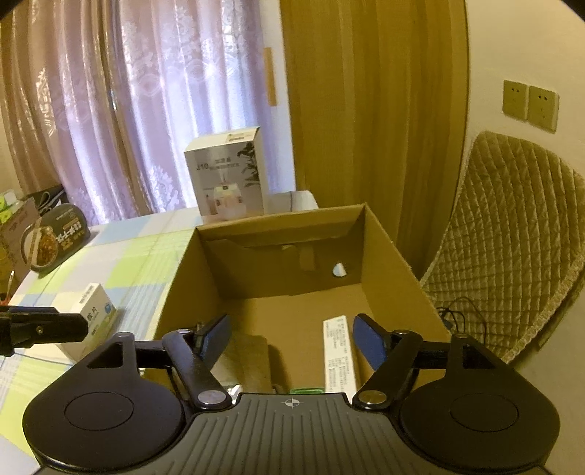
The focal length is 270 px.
Measure how far point column 294, row 39 and the cardboard box at column 384, row 241 are from each other.
A: 19.6 inches
B: 2.1 inches
C: 9.3 inches
D: 4.4 inches
=> A
Measure how far point column 319, row 112 and point column 241, row 363 are from each other.
A: 13.1 inches
B: 21.4 inches
=> B
Measure how far point column 77, row 243 and point column 261, row 223 are from each other.
A: 5.8 inches
B: 22.5 inches
C: 11.4 inches
D: 44.2 inches
=> B
